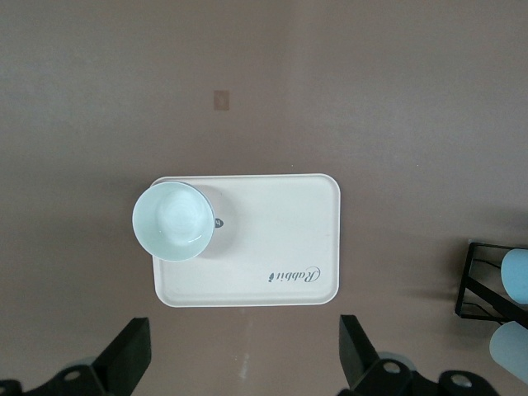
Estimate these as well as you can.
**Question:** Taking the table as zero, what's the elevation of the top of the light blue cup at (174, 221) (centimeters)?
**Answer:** 5.7 centimetres.

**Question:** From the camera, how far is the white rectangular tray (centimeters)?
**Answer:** 52.6 centimetres.

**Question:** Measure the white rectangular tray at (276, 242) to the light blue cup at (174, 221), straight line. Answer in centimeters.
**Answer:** 16.8 centimetres.

